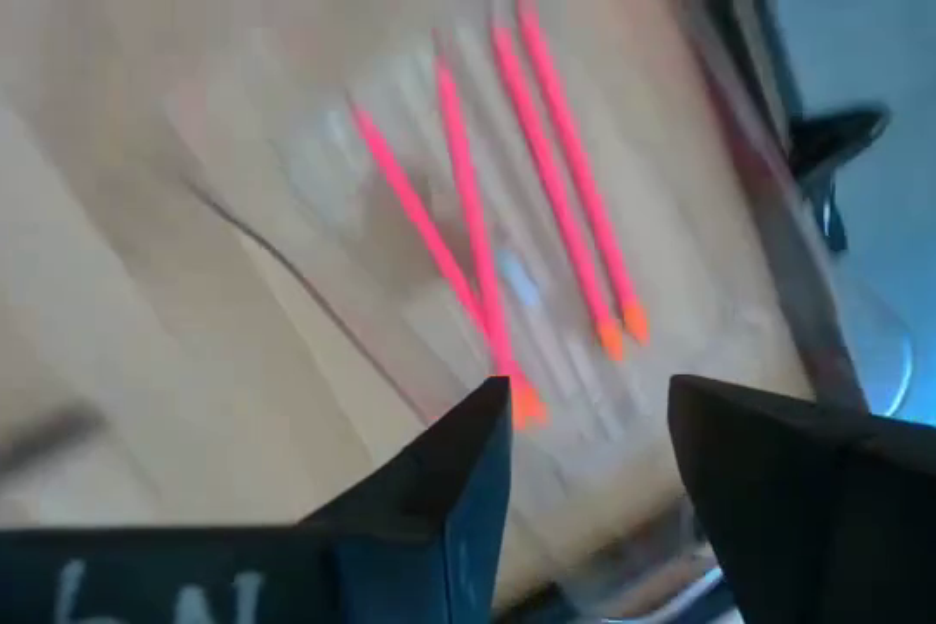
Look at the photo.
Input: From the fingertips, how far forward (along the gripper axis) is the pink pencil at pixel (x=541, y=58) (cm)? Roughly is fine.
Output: 20 centimeters
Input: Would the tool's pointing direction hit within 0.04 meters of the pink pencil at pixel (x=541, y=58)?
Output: No
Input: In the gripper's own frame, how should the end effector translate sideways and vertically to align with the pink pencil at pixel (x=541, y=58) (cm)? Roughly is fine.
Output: Left 1 centimeter, up 7 centimeters
